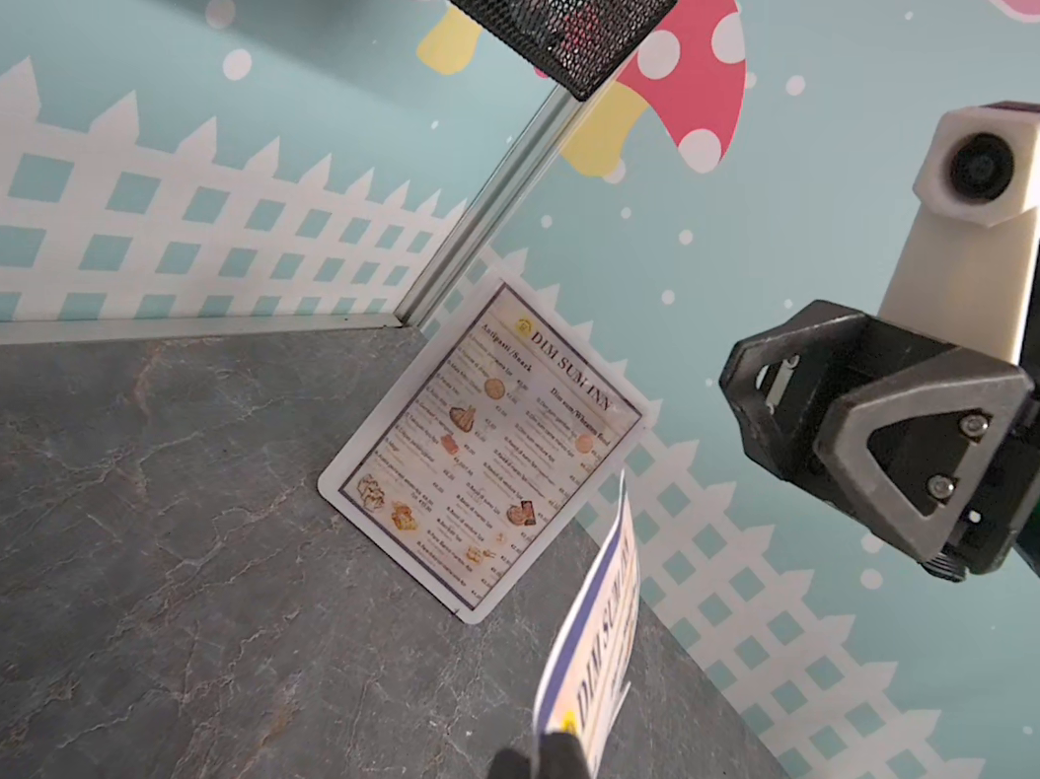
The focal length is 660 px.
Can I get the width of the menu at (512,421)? about 0.20 m
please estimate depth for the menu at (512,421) about 0.51 m
